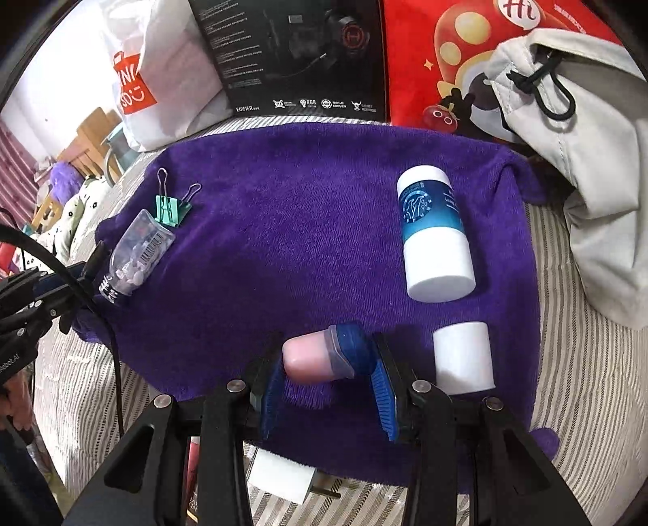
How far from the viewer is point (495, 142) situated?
162 millimetres

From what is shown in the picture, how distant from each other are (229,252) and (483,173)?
0.193 meters

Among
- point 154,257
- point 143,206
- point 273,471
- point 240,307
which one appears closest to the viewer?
point 273,471

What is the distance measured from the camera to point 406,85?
0.541ft

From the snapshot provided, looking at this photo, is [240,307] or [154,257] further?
[154,257]

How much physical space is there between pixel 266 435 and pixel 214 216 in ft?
0.578

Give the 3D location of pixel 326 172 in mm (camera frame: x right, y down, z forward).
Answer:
(-2, -82, 186)

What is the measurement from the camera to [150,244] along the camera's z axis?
163 mm

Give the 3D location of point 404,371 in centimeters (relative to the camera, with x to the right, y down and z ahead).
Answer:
(2.9, 3.6, 8.7)

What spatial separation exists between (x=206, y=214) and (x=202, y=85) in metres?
0.206

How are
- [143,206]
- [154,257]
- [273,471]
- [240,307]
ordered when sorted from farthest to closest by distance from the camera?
[143,206] → [154,257] → [240,307] → [273,471]

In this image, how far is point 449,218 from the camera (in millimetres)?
113

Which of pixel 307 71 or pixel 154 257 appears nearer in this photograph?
pixel 154 257

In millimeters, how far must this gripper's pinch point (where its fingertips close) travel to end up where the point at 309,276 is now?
43

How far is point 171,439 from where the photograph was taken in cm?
5.0

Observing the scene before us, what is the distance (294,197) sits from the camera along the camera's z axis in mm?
182

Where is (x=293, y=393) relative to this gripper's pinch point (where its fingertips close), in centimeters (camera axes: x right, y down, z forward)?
(-2.0, 2.6, -0.9)

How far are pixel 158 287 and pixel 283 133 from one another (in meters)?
0.163

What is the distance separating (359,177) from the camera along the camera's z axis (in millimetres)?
179

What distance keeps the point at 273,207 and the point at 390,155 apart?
9.7 cm

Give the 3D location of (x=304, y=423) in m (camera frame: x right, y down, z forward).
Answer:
(-0.012, 0.075, 0.109)

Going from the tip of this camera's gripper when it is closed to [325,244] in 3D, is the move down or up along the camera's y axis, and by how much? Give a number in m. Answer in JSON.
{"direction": "up", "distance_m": 0.056}

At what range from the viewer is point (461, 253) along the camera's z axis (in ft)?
0.343

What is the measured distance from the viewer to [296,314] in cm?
14.0

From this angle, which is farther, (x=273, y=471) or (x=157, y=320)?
(x=157, y=320)

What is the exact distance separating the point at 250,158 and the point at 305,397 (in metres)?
0.199

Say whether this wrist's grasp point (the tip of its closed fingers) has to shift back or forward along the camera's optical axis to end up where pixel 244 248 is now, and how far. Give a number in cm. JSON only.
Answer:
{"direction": "forward", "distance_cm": 3.9}
